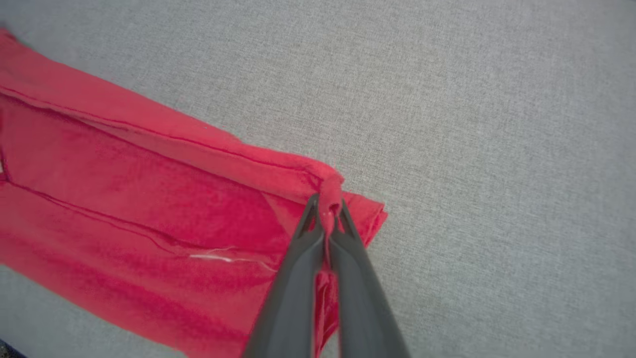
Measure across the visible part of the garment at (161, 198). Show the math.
Actual size: about 14.8 cm
Endpoints: (110, 321), (195, 119)
Apparent size = sqrt((195 - 110)^2 + (321 - 119)^2) = 219 px
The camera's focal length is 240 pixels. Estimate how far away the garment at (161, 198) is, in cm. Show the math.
Distance = focal length * actual size / apparent size = 240 * 14.8 / 219 = 16.2 cm
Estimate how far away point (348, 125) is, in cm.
17.6
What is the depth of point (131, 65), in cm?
19.9
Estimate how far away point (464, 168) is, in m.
0.166
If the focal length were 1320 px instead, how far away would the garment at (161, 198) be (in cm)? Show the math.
Distance = focal length * actual size / apparent size = 1320 * 14.8 / 219 = 89.2 cm
